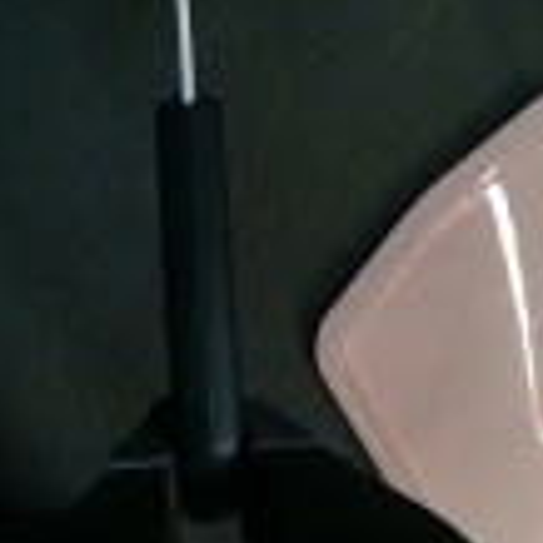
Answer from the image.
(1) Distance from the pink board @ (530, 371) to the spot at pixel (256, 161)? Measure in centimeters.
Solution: 15.5
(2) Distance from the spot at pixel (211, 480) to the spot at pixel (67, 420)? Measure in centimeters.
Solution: 25.9
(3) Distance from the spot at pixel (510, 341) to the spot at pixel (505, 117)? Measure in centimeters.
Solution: 8.0
